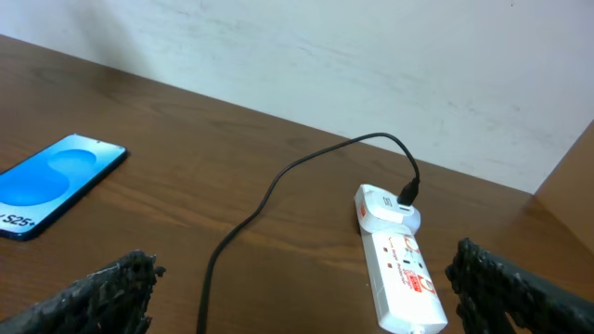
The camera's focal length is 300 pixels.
**Question:** Distance, please: fingertips to the phone @ (44, 185). No need to be exact. Write numbers in words.
**Answer:** thirty-one centimetres

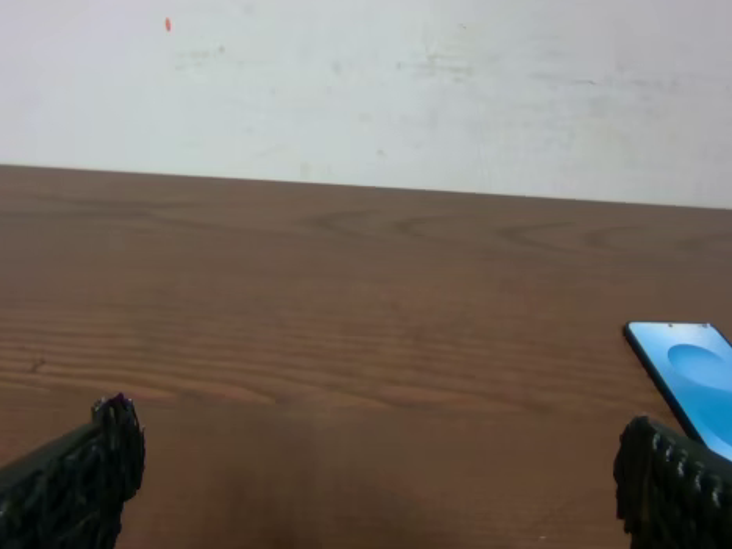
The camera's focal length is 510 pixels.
**Question:** Distance, please: fingertips to the phone @ (728, 409). No need to be exact. Write numbers in words.
**Answer:** thirty-two centimetres

